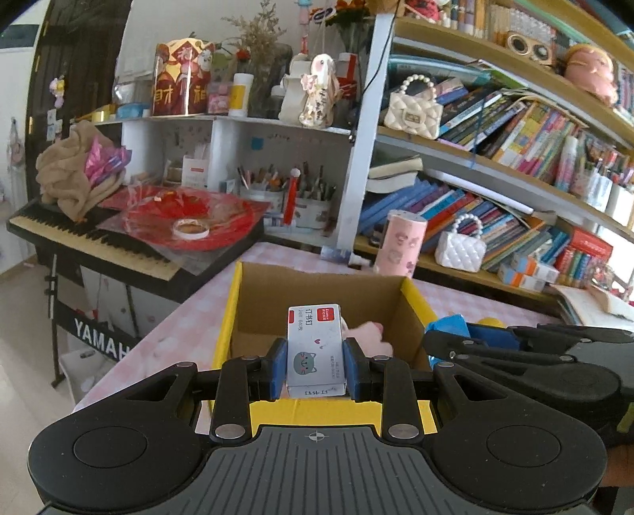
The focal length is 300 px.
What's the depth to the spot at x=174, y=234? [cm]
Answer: About 55.8 centimetres.
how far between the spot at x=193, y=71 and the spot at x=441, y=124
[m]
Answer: Around 0.677 metres.
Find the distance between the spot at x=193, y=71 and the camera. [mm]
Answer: That's 629 millimetres.
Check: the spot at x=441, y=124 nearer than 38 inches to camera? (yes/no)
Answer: yes
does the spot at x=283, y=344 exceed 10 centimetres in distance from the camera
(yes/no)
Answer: yes
